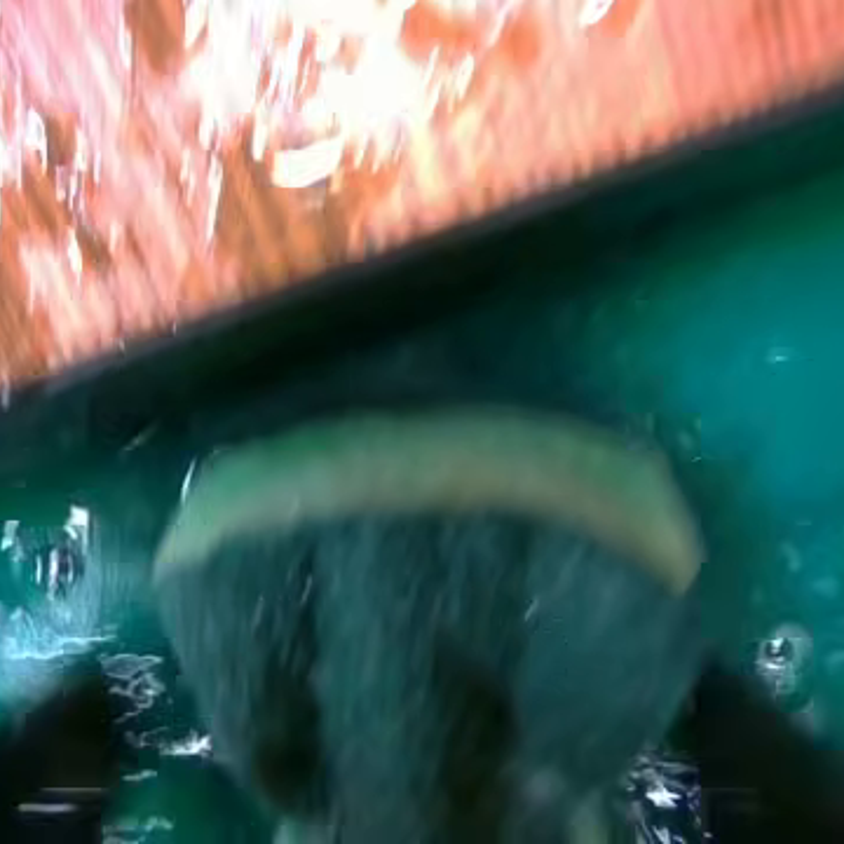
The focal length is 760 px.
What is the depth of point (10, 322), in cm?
8.9
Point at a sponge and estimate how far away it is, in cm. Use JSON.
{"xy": [425, 615], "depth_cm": 7.3}
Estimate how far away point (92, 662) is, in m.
0.10
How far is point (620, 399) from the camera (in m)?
0.09
